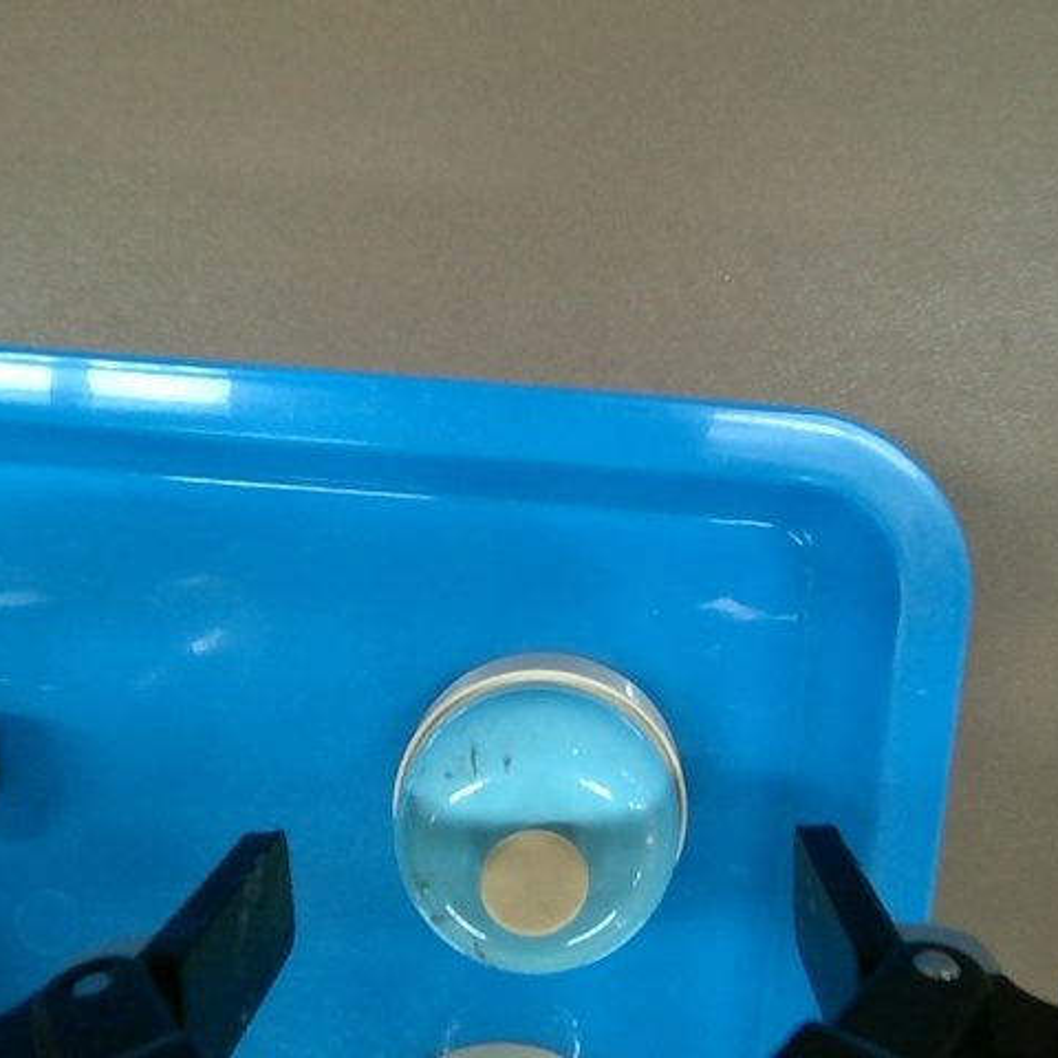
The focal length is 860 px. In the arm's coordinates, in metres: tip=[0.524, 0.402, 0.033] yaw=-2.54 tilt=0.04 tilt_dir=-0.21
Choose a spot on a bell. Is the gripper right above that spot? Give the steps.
Bell: pixel (541, 821)
Spot straight below the gripper: (541, 842)
Offset right in the picture ≈ -0.001 m
Offset up in the picture ≈ 0.004 m
Picture right, in the arm's axes = (cos(yaw), sin(yaw)) = (cos(-2.54), sin(-2.54)) = (-0.824, -0.566)
Picture up, in the arm's axes = (-sin(yaw), cos(yaw)) = (0.566, -0.824)
Move = offset right · picture right + offset up · picture up = -0.001 · (-0.824, -0.566) + 0.004 · (0.566, -0.824) = (0.003, -0.003) m
New position = tip + move = (0.524, 0.402) + (0.003, -0.003) = (0.527, 0.399) m
Length of the move = √(0.003² + (-0.003)²) = 0.004 m
Lined up (within 0.02 m)? 0.004 < 0.02, so yes
